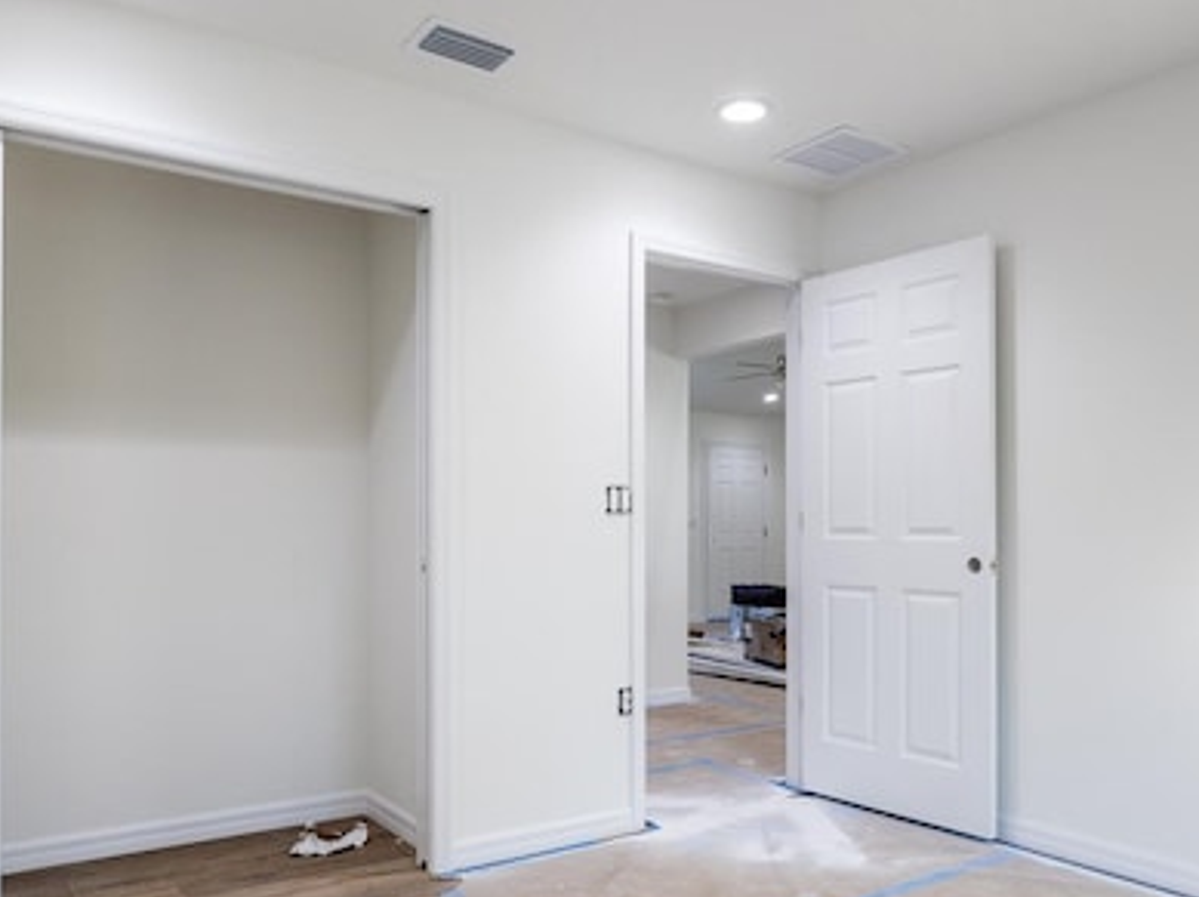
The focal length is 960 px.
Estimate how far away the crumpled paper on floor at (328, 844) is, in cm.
346.3
